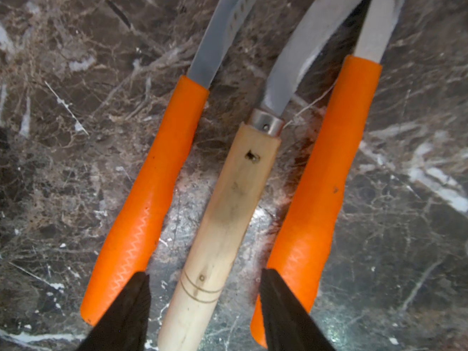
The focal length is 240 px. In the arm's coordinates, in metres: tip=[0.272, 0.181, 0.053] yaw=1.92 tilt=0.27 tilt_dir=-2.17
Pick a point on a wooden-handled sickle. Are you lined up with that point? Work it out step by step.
Wooden-handled sickle: at (233, 201)
Spot straight below the gripper: (213, 249)
Offset right in the image: about 0.009 m
Offset up in the image: about 0.023 m
Image right, in the arm's axes = (cos(yaw), sin(yaw)) = (cos(1.92), sin(1.92)) = (-0.342, 0.940)
Image up, in the arm's axes = (-sin(yaw), cos(yaw)) = (-0.940, -0.342)
Move = offset right * image right + offset up * image up = 0.009 * (-0.342, 0.940) + 0.023 * (-0.940, -0.342) = (-0.025, 0.001) m
Target = tip + move = (0.272, 0.181) + (-0.025, 0.001) = (0.247, 0.182) m
Length of the move = sqrt((-0.025)^2 + 0.001^2) = 0.025 m
Lined up (within 0.02 m)? 0.025 >= 0.02, so no
